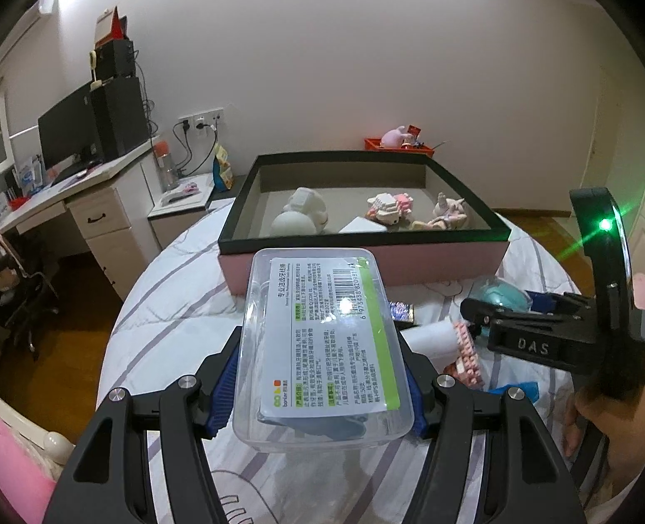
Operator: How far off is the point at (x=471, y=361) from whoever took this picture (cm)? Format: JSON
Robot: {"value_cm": 13.0}
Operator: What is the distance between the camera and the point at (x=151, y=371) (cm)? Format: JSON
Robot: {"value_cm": 15.7}
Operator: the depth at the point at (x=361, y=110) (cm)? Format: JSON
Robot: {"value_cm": 118.8}
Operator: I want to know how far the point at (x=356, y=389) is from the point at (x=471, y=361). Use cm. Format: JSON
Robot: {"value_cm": 10.2}
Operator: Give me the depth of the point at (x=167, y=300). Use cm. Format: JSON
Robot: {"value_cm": 21.6}
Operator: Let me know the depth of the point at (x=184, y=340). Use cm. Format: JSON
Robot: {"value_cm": 18.4}
